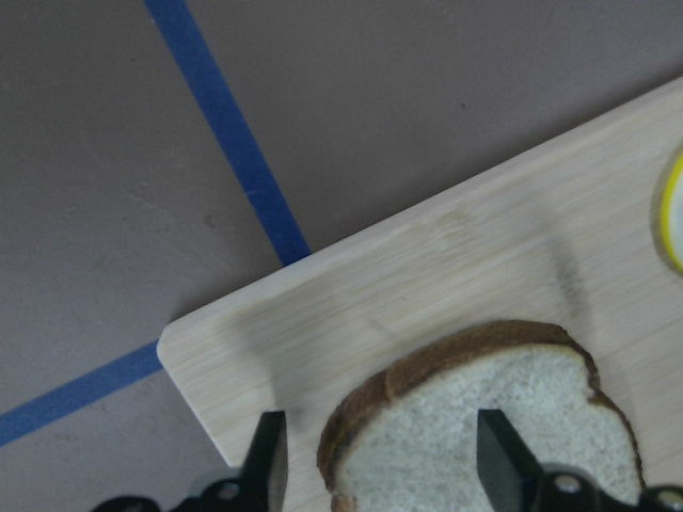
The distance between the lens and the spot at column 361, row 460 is 5.9 in.
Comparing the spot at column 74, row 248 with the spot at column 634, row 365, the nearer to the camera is the spot at column 74, row 248.
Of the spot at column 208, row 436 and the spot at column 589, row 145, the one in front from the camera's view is the spot at column 589, row 145.
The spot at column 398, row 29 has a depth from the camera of 5.7 in.
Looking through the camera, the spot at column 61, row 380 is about 6.2 in away.
